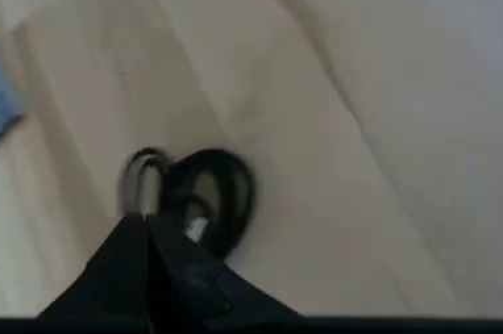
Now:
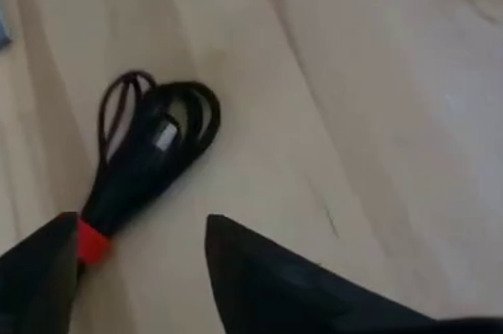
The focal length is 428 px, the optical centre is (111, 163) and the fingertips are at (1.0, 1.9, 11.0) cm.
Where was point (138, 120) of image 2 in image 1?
[166, 200]
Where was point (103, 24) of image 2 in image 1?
[111, 84]
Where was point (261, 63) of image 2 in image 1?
[299, 111]
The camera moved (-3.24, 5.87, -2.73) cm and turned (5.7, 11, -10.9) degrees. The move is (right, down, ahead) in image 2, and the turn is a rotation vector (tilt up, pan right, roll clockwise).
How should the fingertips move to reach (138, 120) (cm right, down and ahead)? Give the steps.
In image 1: (166, 200)
Lens distortion: small
With the camera's turn undone = (166, 200) rotated by (-5.7, -11, 10.9) degrees = (72, 245)
Shift in y = 245 − 120 = 125 px
Pixels from centre = 245 − 163 = 82 px
Depth = (focal length × move down − pixels from centre × move ahead) / shift = (428 × 5.87 − 82 × (-2.73)) / 125 = (2512.36 − (-223.86)) / 125 = 2736.22 / 125 = 21.9 cm
Right of the camera = (x − centre x) × depth / focal length = (138 − 111) × 21.9 / 428 = 1.4 cm
Down from the camera = (y − centre y) × depth / focal length = (120 − 163) × 21.9 / 428 = -2.2 cm
Offset = (right, down, depth) − fingertips = (1.4, -2.2, 21.9) − (1.0, 1.9, 11.0) = (0.4, -4.1, 10.9) cm
Would the fingertips close on that exact spot? no
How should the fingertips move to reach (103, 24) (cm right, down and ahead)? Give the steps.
In image 1: (111, 84)
Lens distortion: small
With the camera's turn undone = (111, 84) rotated by (-5.7, -11, 10.9) degrees = (40, 120)
Shift in y = 120 − 24 = 96 px
Pixels from centre = 120 − 163 = -43 px
Depth = (focal length × move down − pixels from centre × move ahead) / shift = (428 × 5.87 − (-43) × (-2.73)) / 96 = (2512.36 − 117.39) / 96 = 2394.97 / 96 = 24.9 cm
Right of the camera = (x − centre x) × depth / focal length = (103 − 111) × 24.9 / 428 = -0.5 cm
Down from the camera = (y − centre y) × depth / focal length = (24 − 163) × 24.9 / 428 = -8.1 cm
Offset = (right, down, depth) − fingertips = (-0.5, -8.1, 24.9) − (1.0, 1.9, 11.0) = (-1.5, -10.0, 13.9) cm
Would the fingertips close on that exact spot? no
